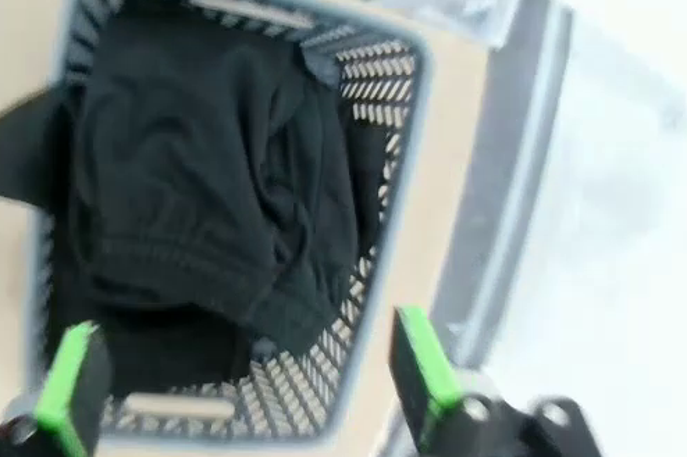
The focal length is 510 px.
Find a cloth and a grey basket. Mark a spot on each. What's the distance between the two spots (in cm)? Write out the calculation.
Cloth: pixel (189, 171), depth ≈ 24.0 cm
Grey basket: pixel (291, 402), depth ≈ 39.4 cm
Gap across the image ≈ 18.8 cm
Depth gap = 39.4 - 24.0 = 15.4 cm
Total distance = sqrt(gap across the image^2 + depth gap^2) = sqrt(18.8^2 + 15.4^2) = 24.3 cm
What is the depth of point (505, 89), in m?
1.498
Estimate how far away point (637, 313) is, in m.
1.096
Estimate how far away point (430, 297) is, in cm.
49.9
